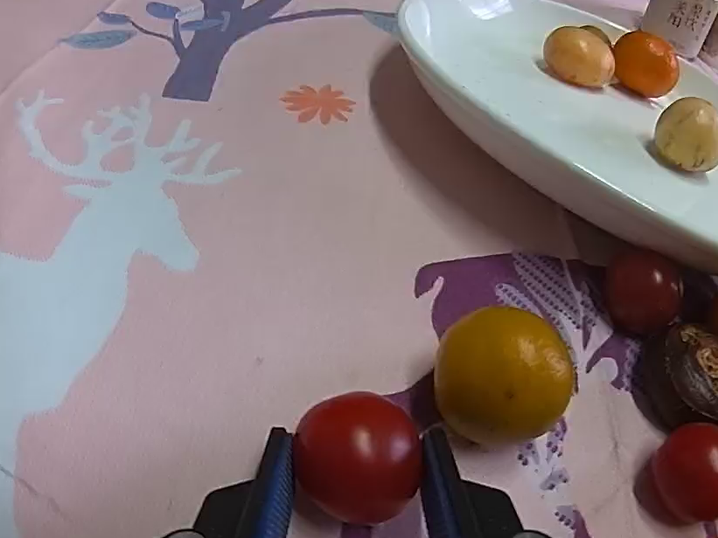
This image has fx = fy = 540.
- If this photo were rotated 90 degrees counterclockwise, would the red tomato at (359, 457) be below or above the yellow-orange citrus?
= below
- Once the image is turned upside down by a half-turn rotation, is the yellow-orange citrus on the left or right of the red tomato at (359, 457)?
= left
